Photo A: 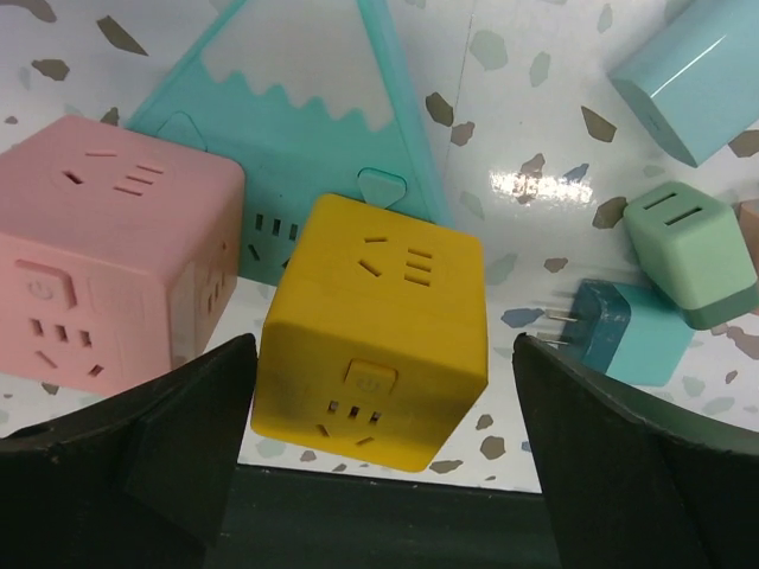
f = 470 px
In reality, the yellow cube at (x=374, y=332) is 2.2 inches wide.
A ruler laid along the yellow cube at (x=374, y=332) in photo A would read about 3.1 inches.
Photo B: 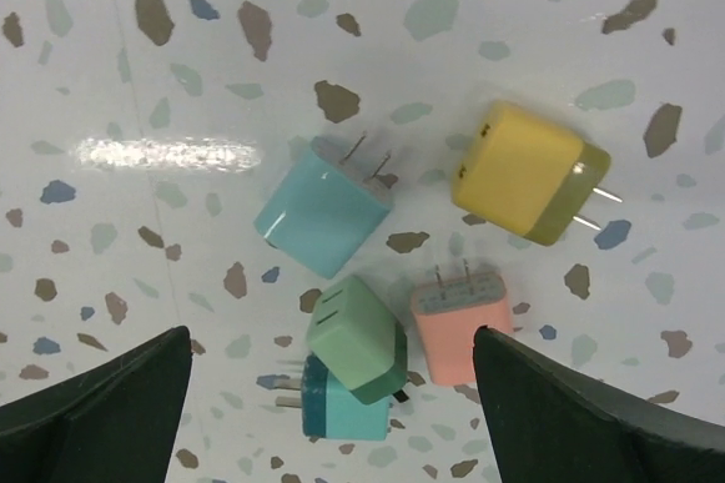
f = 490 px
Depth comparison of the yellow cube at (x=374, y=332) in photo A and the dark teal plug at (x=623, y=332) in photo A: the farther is the dark teal plug.
